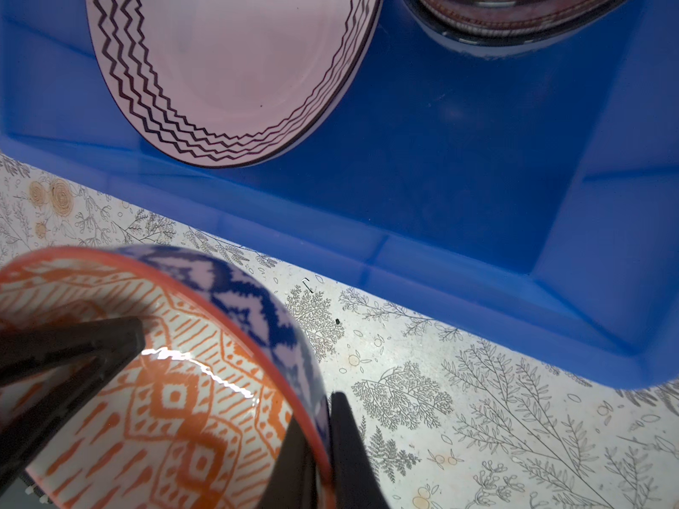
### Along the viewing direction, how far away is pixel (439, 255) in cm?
18.8 centimeters

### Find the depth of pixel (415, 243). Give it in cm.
20.3 centimeters

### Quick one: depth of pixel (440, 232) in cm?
19.9 centimeters

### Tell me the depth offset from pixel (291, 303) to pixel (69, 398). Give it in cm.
-15.1 centimeters

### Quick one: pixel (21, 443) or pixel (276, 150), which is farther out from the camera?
Pixel (276, 150)

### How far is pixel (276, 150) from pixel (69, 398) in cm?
13.9 centimeters

